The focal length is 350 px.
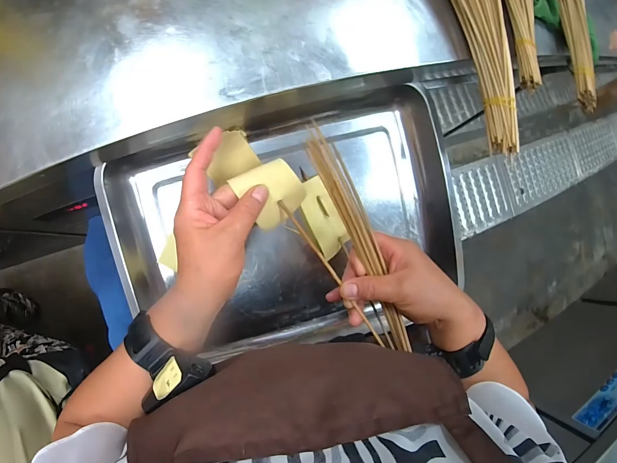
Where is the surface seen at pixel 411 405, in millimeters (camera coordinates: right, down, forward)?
(80, 121, 217)

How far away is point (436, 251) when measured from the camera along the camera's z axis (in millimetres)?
422

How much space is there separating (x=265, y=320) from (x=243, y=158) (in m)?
0.20

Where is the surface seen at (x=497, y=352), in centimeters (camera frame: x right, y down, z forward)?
(21.0, 12.6, 31.7)

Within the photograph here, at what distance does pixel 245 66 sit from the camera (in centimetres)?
28.6

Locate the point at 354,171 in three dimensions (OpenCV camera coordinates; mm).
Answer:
(56, -70, 407)

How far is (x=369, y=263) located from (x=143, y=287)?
0.799 ft

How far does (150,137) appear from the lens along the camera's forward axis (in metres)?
0.36

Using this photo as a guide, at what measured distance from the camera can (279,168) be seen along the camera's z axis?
0.995ft

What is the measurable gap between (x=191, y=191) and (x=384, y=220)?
242 millimetres

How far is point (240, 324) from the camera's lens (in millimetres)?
407

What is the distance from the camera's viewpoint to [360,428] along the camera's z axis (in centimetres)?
20.1

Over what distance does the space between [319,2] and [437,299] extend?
12.13 inches

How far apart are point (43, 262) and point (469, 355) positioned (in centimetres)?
119.2

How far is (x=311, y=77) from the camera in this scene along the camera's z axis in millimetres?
294

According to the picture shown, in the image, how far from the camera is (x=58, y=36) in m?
0.26

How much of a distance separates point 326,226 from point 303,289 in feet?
0.28

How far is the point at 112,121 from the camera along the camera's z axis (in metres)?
0.27
